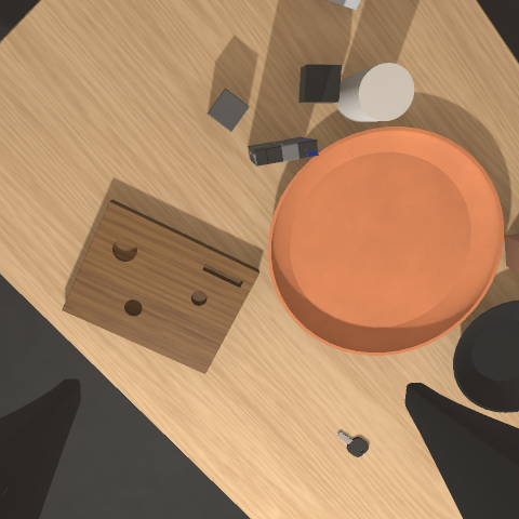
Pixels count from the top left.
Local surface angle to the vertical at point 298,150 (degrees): 90
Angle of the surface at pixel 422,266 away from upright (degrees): 90
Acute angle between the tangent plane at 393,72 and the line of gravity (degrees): 90
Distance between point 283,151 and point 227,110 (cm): 9
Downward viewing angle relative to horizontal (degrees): 74
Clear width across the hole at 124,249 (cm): 3
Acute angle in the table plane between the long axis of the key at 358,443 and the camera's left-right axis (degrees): 40
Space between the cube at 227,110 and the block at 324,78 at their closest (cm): 5
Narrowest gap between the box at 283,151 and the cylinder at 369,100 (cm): 5
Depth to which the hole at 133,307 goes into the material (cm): 1
